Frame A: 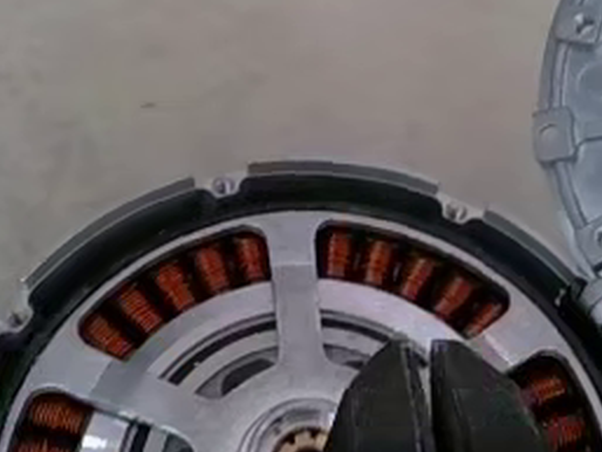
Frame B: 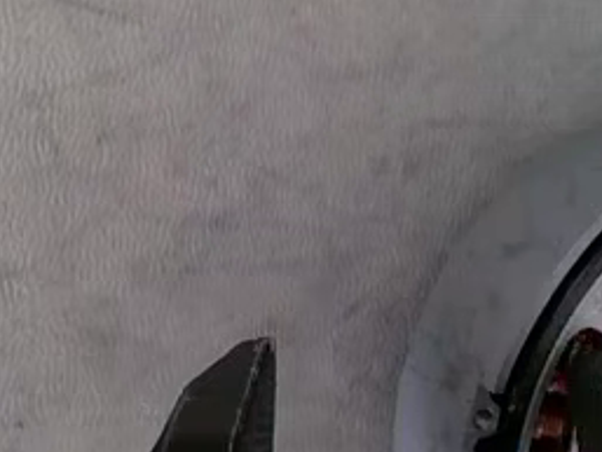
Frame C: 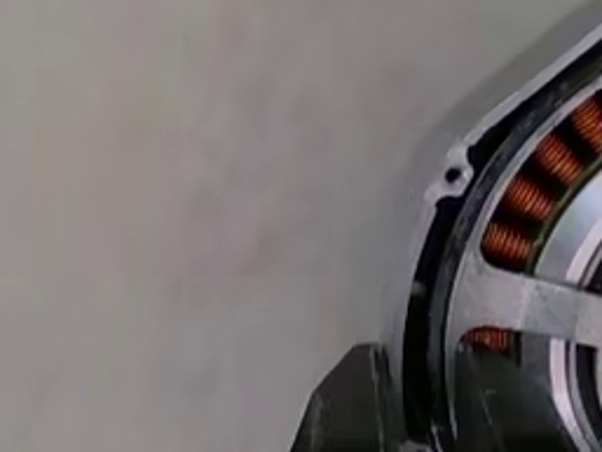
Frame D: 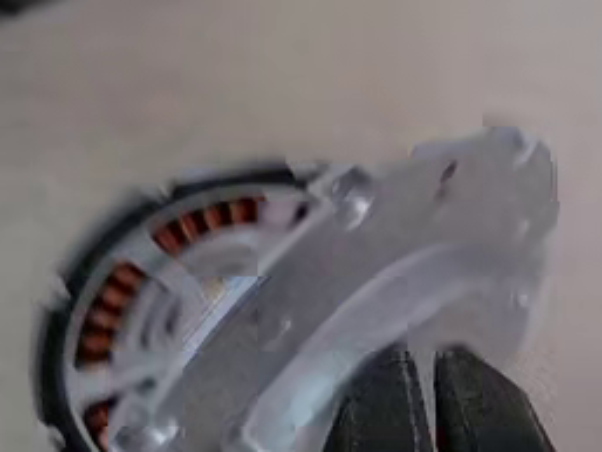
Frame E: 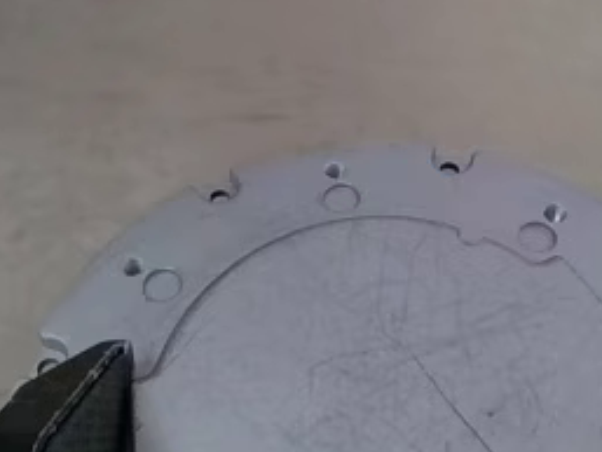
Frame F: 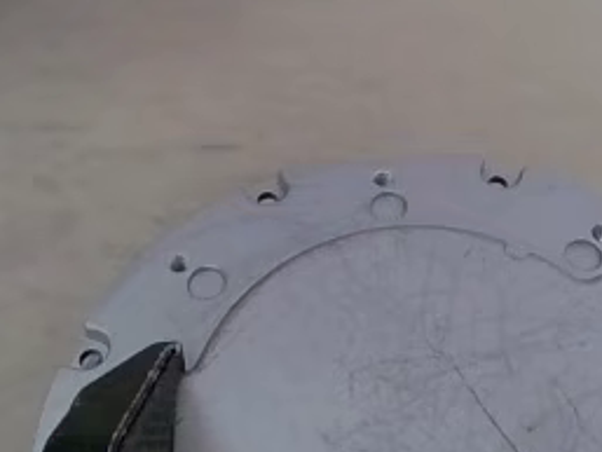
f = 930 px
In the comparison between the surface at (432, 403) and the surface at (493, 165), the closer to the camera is the surface at (432, 403).
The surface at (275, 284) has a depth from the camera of eleven centimetres.
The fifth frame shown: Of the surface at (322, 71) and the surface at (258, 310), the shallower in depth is the surface at (258, 310).
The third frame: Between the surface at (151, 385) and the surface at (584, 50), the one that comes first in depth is the surface at (584, 50).
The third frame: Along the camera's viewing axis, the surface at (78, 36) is seventeen centimetres out.
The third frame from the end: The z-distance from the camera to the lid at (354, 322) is ten centimetres.
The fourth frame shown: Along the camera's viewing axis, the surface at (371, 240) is ten centimetres out.
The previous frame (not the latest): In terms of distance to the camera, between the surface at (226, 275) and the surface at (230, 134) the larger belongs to the surface at (230, 134).
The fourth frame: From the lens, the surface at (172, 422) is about ten centimetres away.
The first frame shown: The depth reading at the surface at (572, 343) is eleven centimetres.
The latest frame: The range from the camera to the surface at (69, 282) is seventeen centimetres.
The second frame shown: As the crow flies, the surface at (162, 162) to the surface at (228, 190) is one centimetre.
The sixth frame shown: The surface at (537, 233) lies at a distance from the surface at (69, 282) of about nine centimetres.
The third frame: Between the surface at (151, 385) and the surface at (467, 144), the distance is eight centimetres.
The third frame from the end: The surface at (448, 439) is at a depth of eight centimetres.
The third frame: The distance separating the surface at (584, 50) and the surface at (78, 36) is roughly ten centimetres.
